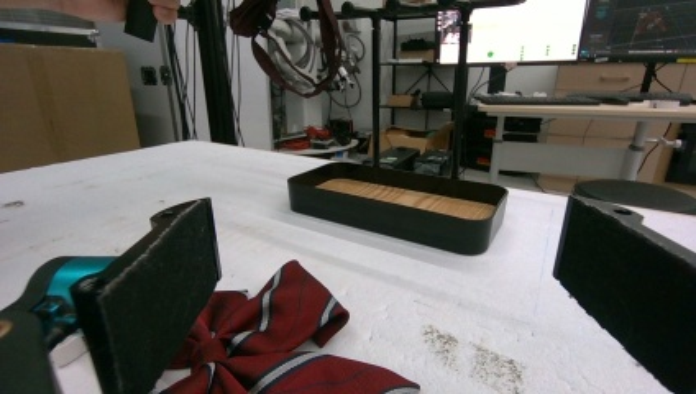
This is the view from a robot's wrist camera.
The point at 555,127 is at a depth of 2195mm.
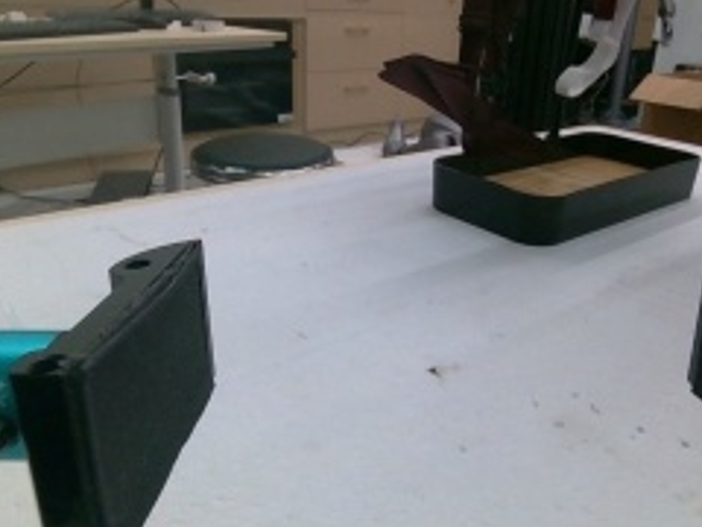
The point at 647,478 is at a depth of 191mm.
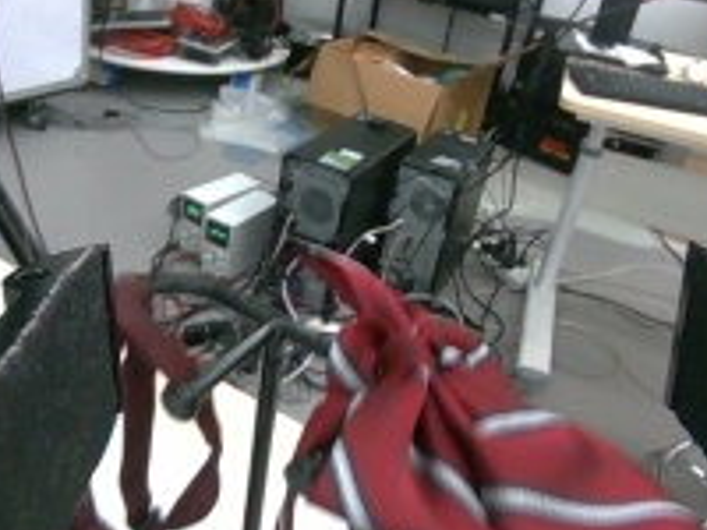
The point at 464,8 is at a depth of 2820mm.
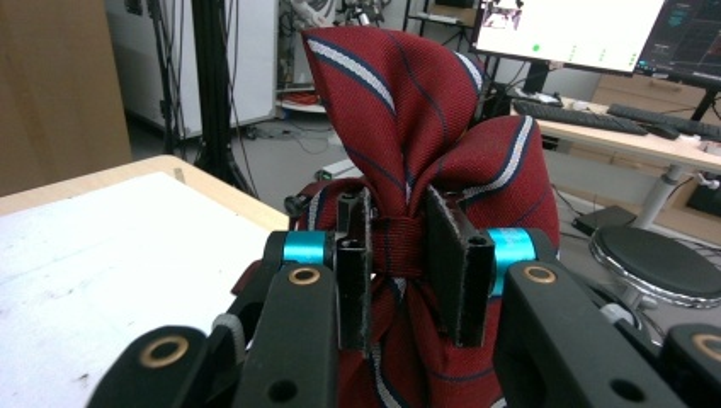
The point at 308,114 is at a depth of 3003mm.
